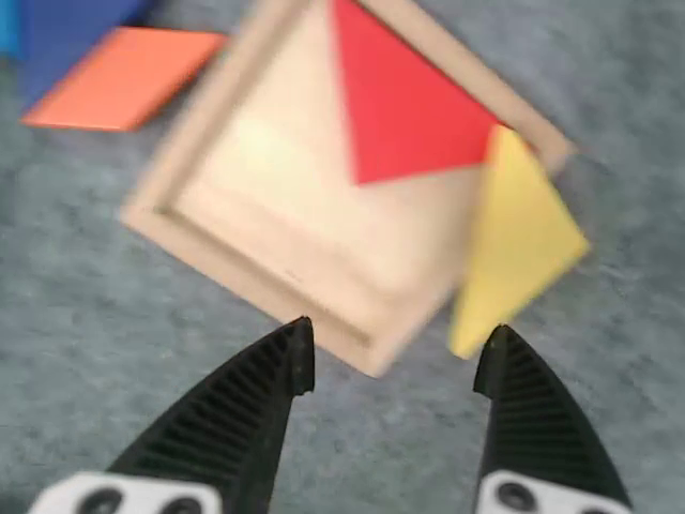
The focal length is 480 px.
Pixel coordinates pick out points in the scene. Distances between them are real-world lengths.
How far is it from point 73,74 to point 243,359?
127mm

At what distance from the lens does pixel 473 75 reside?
17.6 centimetres

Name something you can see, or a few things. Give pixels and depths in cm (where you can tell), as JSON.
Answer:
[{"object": "yellow triangle", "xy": [519, 241]}, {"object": "red triangle", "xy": [412, 112], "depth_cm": 17.8}]

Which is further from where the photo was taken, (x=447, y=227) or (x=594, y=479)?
(x=447, y=227)

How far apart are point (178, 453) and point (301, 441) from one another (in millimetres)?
153

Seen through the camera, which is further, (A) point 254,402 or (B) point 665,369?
(B) point 665,369

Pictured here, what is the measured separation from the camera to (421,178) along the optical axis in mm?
192

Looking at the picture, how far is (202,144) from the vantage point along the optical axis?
0.591ft

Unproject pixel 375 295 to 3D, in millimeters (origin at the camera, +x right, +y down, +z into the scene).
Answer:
(9, 16, 206)

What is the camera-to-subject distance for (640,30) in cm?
18.0

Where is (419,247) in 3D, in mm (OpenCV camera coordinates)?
(27, -4, 201)

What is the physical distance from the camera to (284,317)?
0.665 ft

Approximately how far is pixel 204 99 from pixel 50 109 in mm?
53

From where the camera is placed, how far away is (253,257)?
0.198 metres

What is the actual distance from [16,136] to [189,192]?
0.066 metres

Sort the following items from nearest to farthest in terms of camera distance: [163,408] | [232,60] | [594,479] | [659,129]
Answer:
[594,479] → [232,60] → [659,129] → [163,408]

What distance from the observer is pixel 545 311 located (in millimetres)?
212

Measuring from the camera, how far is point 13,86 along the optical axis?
176mm
